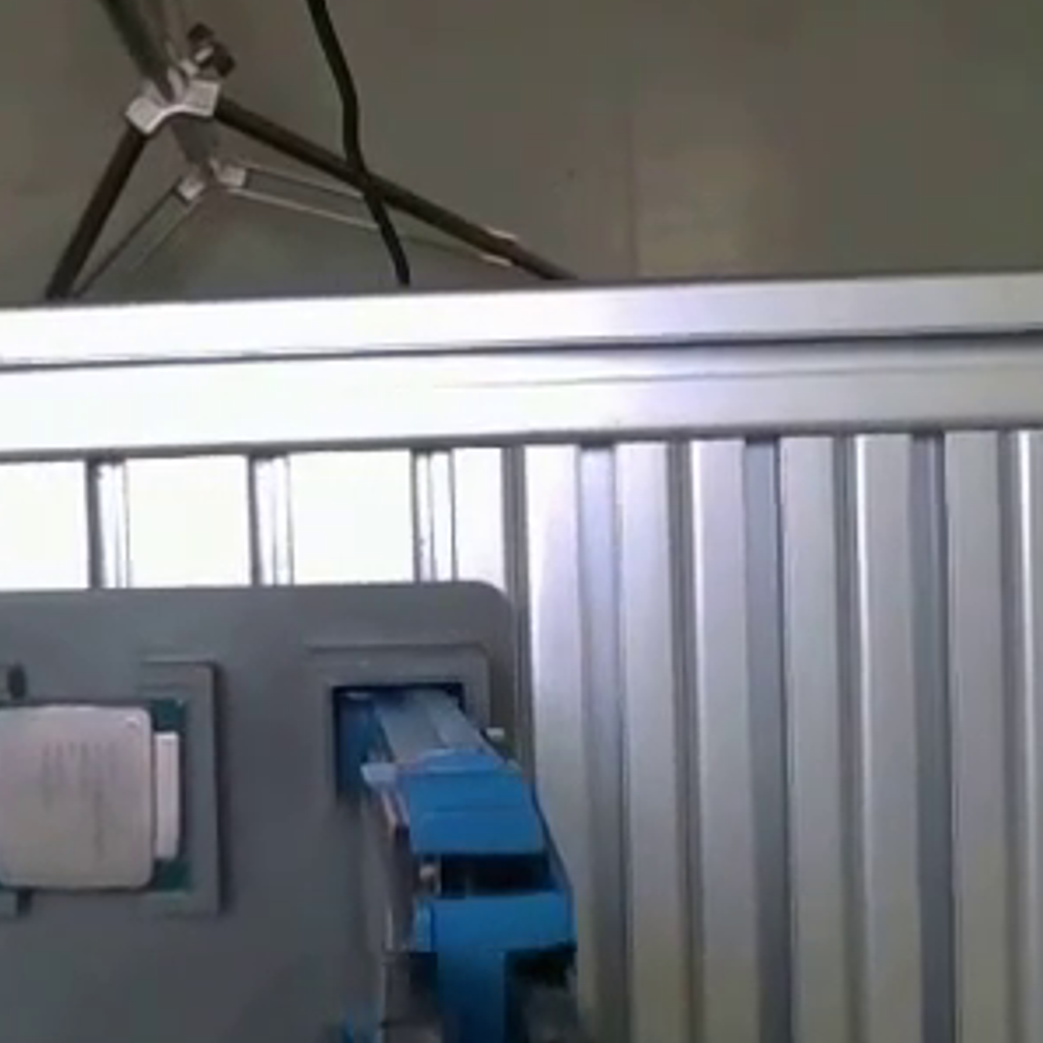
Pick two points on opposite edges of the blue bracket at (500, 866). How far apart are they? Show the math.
True size: about 1.9 cm
Edge pixels: (413, 899), (551, 847)
Apparent size = sqrt((551 - 413)^2 + (899 - 847)^2) = 147 px
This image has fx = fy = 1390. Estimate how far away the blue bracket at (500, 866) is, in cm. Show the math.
Depth = focal length * true size / apparent size = 1390 * 1.9 / 147 = 18.0 cm
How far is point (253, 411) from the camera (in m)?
0.338
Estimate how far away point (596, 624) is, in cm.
33.9
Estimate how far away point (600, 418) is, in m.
0.339
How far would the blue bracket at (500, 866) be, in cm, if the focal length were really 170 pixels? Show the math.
Depth = focal length * true size / apparent size = 170 * 1.9 / 147 = 2.2 cm
